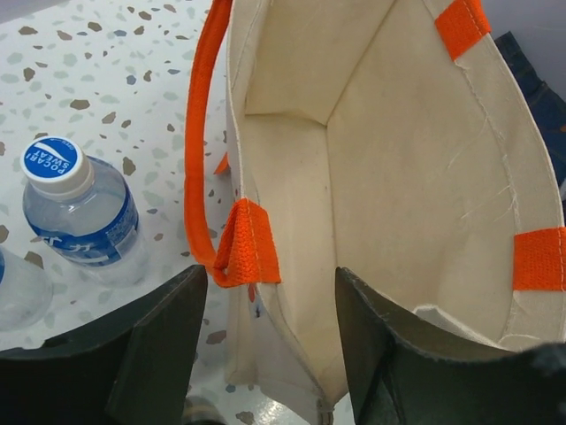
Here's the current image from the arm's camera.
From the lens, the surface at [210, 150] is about 439 mm away.
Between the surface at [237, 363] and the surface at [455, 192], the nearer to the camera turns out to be the surface at [455, 192].
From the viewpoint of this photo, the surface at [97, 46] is 453 mm away.
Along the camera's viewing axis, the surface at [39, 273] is 312 mm out.
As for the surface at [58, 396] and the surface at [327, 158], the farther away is the surface at [327, 158].
